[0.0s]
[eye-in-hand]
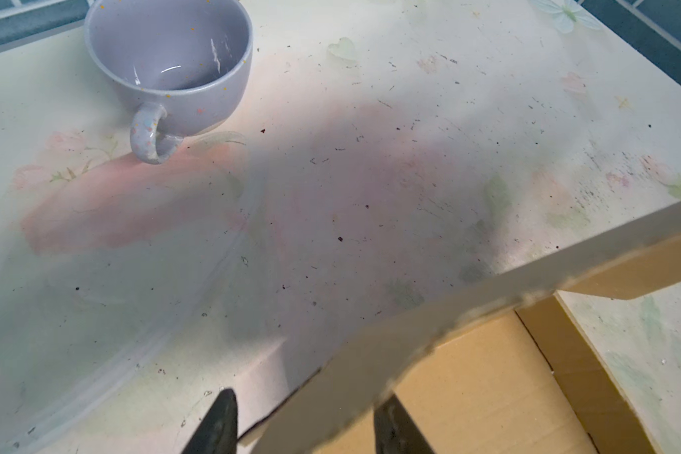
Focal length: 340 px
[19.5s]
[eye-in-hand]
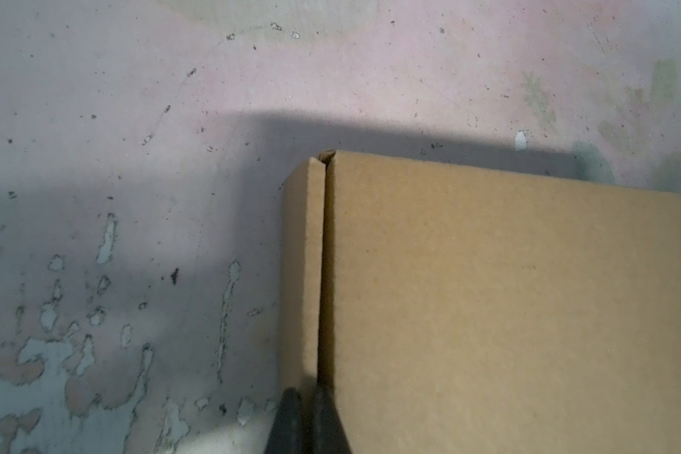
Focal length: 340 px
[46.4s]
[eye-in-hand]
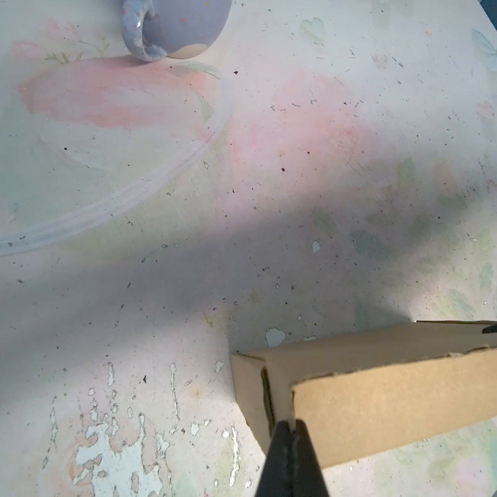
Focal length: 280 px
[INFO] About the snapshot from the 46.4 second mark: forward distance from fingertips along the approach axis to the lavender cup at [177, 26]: 255 millimetres
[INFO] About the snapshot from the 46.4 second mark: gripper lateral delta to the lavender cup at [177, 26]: 96 millimetres to the left
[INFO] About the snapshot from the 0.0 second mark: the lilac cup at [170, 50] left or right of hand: Left
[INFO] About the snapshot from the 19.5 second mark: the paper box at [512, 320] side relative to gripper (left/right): Right
